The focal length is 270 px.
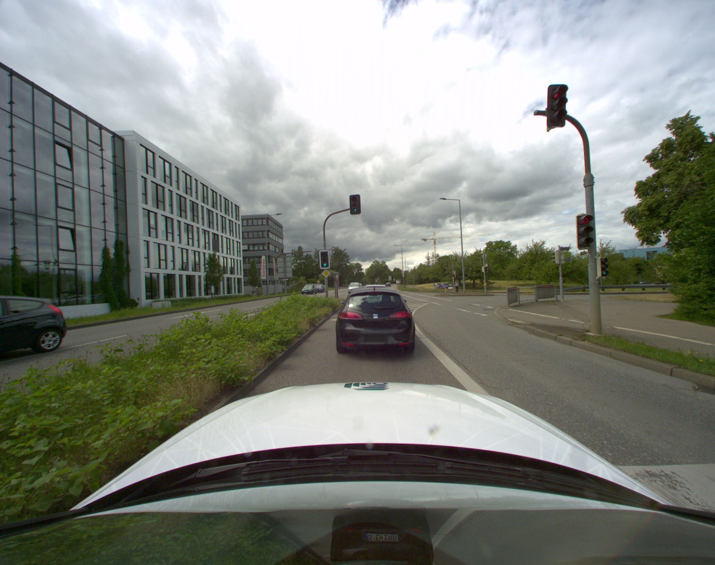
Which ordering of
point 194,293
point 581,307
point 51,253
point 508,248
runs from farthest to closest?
point 508,248, point 194,293, point 51,253, point 581,307

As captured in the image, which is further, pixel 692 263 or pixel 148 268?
pixel 148 268

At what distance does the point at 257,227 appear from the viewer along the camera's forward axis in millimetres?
71346

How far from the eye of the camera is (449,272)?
44811 millimetres

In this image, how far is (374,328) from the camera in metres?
5.28

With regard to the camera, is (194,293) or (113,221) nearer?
(113,221)

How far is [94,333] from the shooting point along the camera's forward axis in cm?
936

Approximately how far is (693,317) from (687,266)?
1.78m

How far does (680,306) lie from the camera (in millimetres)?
9776

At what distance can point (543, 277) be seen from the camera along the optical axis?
3933cm

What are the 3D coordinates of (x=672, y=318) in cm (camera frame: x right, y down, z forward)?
(1134, 136, 978)

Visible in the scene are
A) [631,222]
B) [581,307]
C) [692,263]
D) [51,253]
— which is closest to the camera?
[692,263]

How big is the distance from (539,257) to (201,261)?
176 ft

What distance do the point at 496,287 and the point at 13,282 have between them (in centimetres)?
5412

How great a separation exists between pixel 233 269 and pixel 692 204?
176 ft

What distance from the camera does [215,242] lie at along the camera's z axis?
44.0 metres

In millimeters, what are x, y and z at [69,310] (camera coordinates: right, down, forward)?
(-7987, 803, 7301)

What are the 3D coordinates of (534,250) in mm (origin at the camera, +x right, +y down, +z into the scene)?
(29528, -5095, 45914)

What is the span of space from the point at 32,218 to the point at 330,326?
27.6 m

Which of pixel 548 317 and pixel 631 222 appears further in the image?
pixel 631 222

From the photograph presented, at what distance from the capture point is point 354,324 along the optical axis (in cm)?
537

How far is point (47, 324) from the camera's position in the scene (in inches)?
264

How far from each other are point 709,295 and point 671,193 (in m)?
12.7
